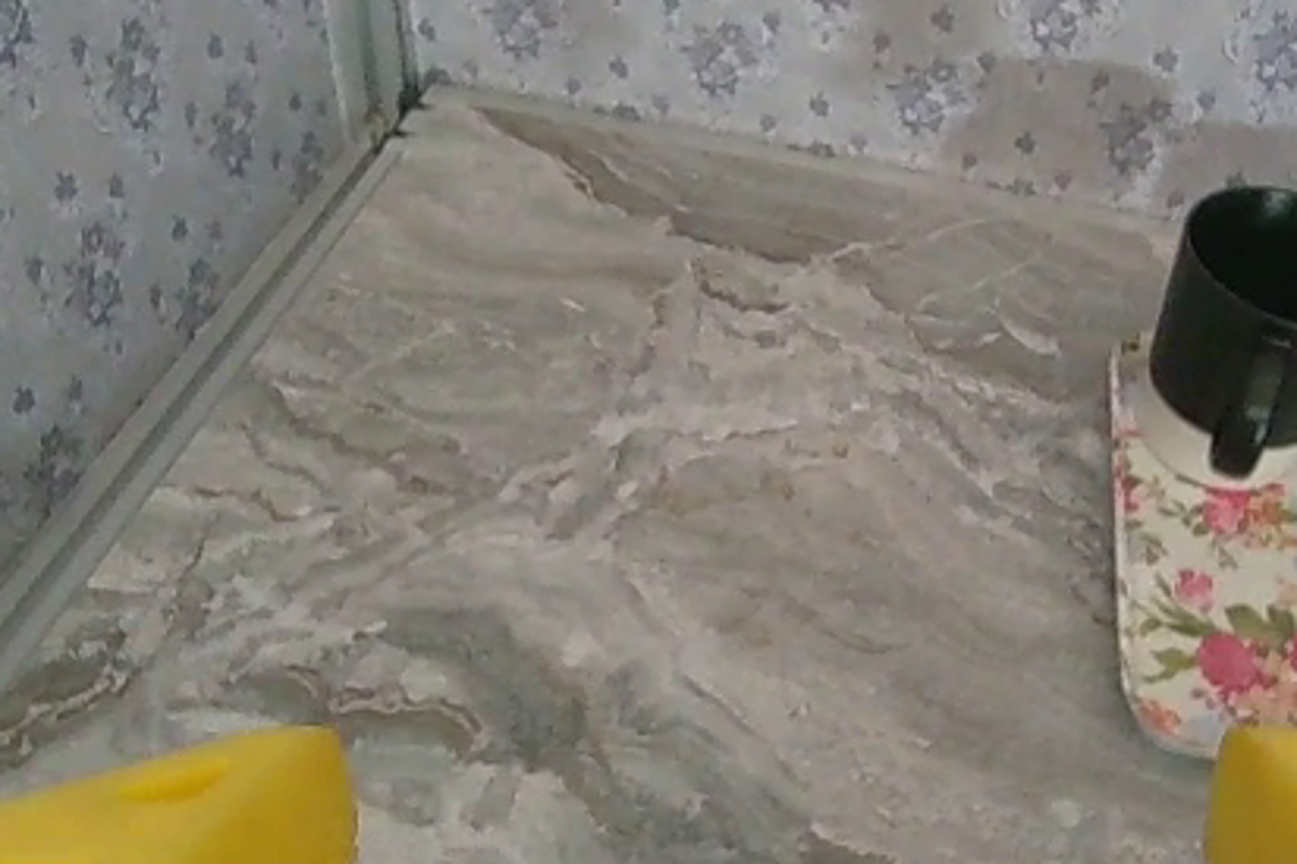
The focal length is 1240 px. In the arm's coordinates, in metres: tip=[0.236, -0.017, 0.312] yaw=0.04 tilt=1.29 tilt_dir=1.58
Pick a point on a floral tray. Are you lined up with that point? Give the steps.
Floral tray: at (1289, 601)
Spot straight below the gripper: below the picture
Offset right in the picture ~ 0.230 m
Offset up in the picture ~ 0.244 m
Picture right, in the arm's axes = (cos(yaw), sin(yaw)) = (cos(0.04), sin(0.04)) = (0.999, 0.040)
Picture up, in the arm's axes = (-sin(yaw), cos(yaw)) = (-0.040, 0.999)
Move = offset right * picture right + offset up * picture up = 0.230 * (0.999, 0.040) + 0.244 * (-0.040, 0.999) = (0.220, 0.253) m
Goal = tip + move = (0.236, -0.017) + (0.220, 0.253) = (0.456, 0.236) m
Length of the move = sqrt(0.220**2 + 0.253**2) = 0.335 m
Lined up (within 0.02 m)? 0.335 >= 0.02, so no
